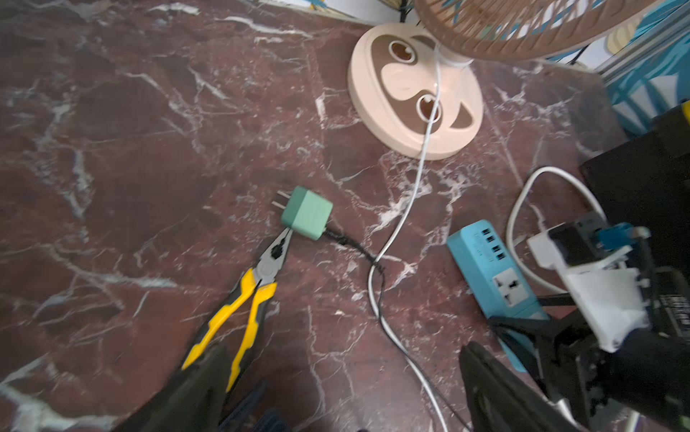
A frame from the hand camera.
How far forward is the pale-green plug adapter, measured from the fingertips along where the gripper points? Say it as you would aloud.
One hundred seventy millimetres.
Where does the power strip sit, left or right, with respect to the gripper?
Right.
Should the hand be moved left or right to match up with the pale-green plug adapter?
Left.
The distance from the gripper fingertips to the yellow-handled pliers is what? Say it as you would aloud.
One hundred sixty-five millimetres.
